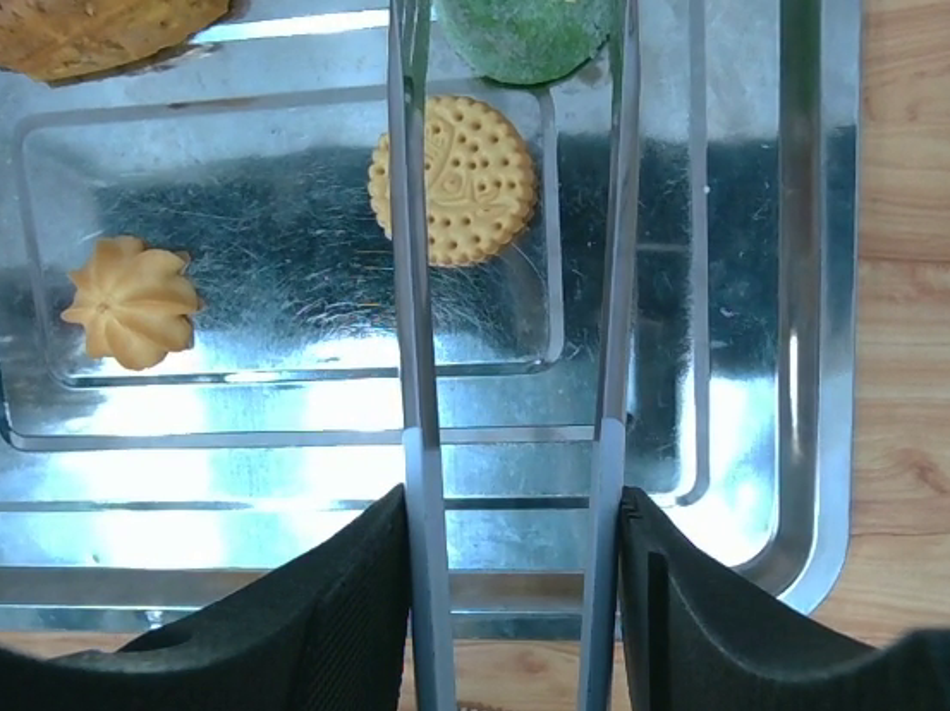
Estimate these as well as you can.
Operator: Would rotating the camera to the right push the rectangular steel tray near (67, 493) further from the centre of view?
Robot: yes
Operator: Of the two sideways gaps around the rectangular steel tray near (67, 493), is the gap to the left border the smaller one?
Robot: yes
